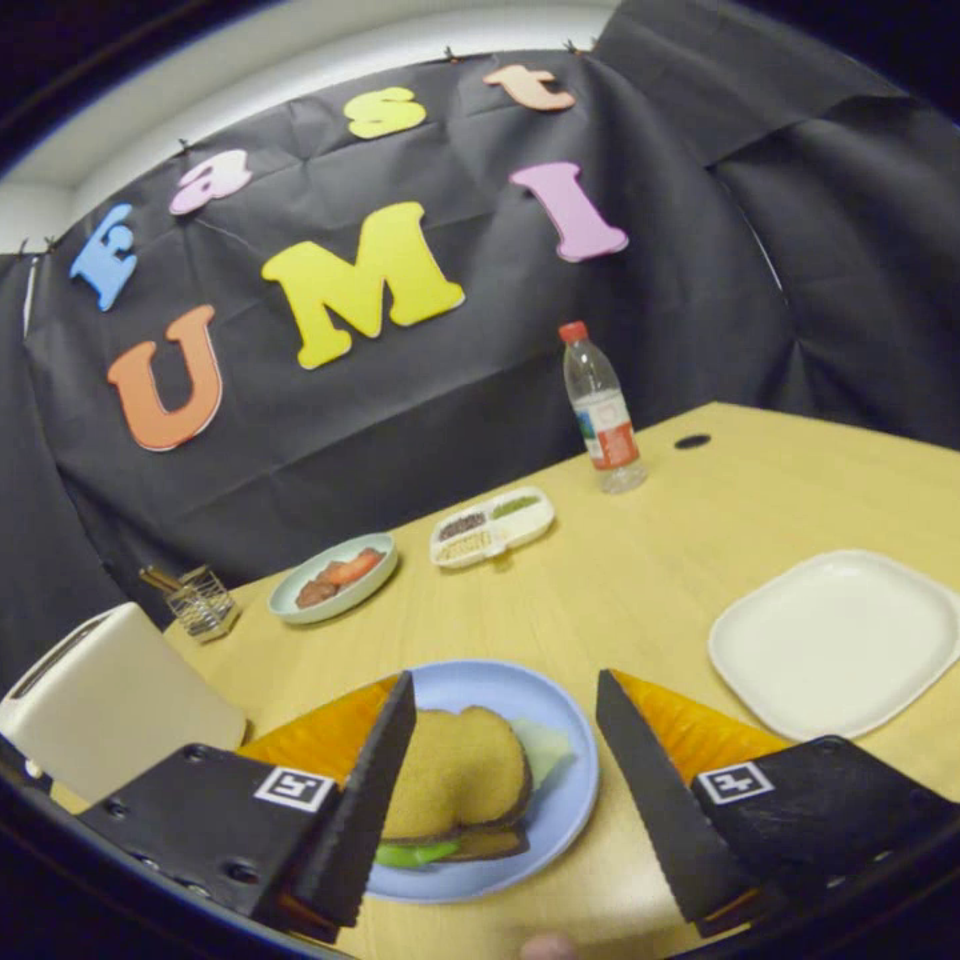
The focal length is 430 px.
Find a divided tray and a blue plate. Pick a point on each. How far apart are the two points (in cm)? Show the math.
Divided tray: pixel (491, 527), depth ≈ 53.4 cm
Blue plate: pixel (571, 800), depth ≈ 13.8 cm
Offset in the image plane ≈ 11.6 cm
Depth offset = 53.4 − 13.8 = 39.6 cm
Total distance = √(offset in the image plane² + depth offset²) = √(11.6² + 39.6²) = 41.3 cm
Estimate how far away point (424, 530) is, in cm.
67.0
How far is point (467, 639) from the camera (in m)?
0.34
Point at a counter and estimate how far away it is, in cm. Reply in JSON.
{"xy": [664, 574], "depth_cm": 32.3}
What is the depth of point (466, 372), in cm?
79.1
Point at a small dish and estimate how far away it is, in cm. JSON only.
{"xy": [334, 576], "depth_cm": 53.3}
